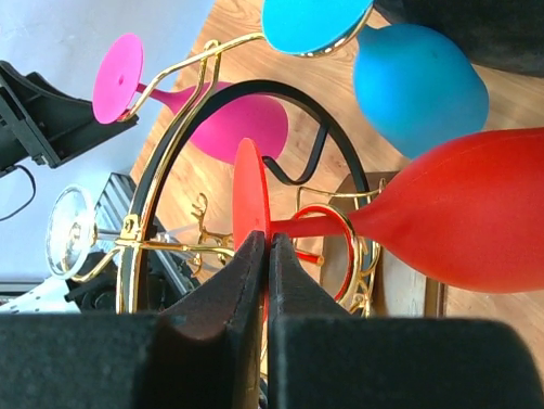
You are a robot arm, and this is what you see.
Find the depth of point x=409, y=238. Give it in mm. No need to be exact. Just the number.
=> 153
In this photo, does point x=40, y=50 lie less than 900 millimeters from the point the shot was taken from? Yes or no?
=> yes
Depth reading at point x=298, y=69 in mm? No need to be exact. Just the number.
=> 566
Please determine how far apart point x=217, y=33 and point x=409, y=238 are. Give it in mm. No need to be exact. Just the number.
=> 645
